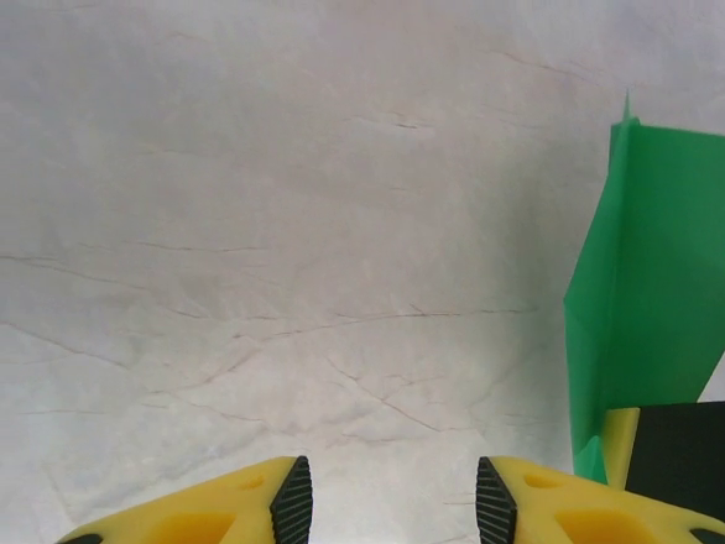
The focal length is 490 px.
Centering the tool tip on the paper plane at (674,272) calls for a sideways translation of 110mm to the right.
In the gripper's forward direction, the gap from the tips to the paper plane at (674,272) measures 104mm.
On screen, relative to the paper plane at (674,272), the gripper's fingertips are lower.
